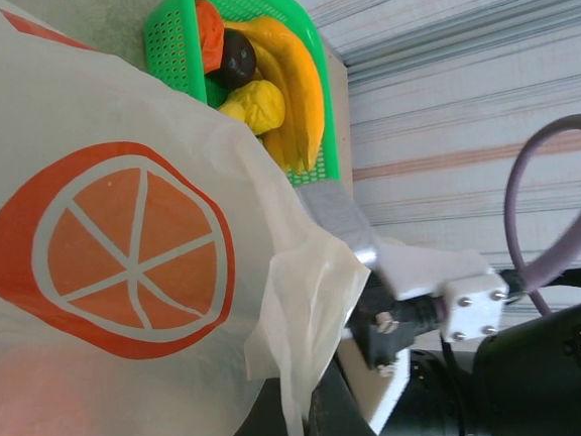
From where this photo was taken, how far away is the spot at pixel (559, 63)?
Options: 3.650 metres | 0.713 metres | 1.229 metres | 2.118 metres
0.713 metres
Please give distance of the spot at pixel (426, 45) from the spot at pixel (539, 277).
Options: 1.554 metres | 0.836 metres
0.836 metres
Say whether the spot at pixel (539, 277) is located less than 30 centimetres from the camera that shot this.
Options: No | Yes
Yes
